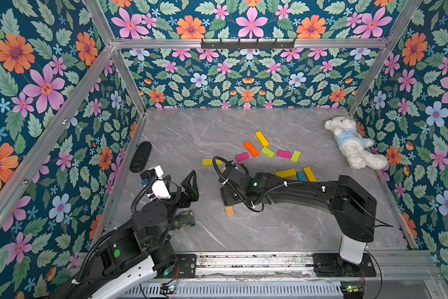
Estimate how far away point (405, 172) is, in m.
0.903
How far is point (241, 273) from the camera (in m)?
0.741
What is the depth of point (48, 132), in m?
0.626
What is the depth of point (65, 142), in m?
0.730
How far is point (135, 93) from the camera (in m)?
1.147
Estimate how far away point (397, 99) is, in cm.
93.3
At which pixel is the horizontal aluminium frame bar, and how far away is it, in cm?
(115, 43), 94.7 cm
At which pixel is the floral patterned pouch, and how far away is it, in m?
(188, 219), 0.834 m
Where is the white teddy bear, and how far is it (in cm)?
(347, 134), 99.2 cm
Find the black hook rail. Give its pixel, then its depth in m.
(275, 45), 0.933 m
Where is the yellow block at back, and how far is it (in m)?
(261, 137), 1.093 m
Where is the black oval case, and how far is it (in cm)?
(141, 155), 100.8 cm
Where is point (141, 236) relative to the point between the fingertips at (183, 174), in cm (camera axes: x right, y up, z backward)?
-4.3, -9.5, 19.9
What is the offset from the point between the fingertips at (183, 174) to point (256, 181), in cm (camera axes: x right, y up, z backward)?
22.1, -0.9, 5.6
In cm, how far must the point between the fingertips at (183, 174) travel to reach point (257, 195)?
24.0
